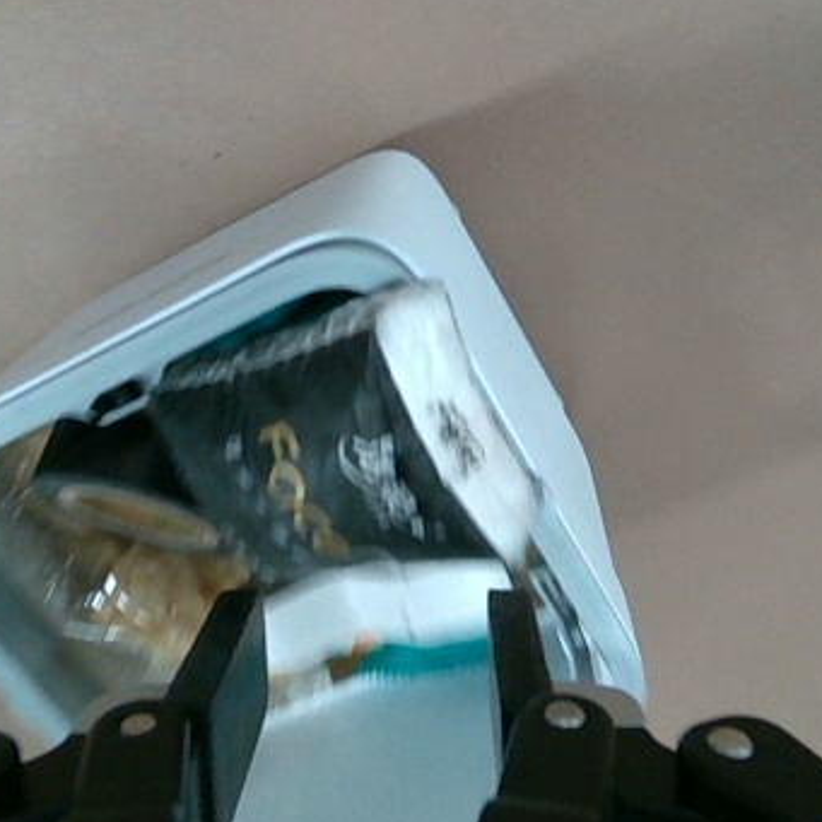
Operator: To line the hand up with the black wrapper near x=288, y=449, how far left or right, and how far up or down, in inches? Tell me briefly.
Robot: 0.7 inches left and 1.0 inches up in the gripper's frame.
Operator: Work out how far the black wrapper near x=288, y=449 is from the camera's viewpoint. Give it in inches. Tell me briefly.
Robot: About 7.4 inches from the camera.
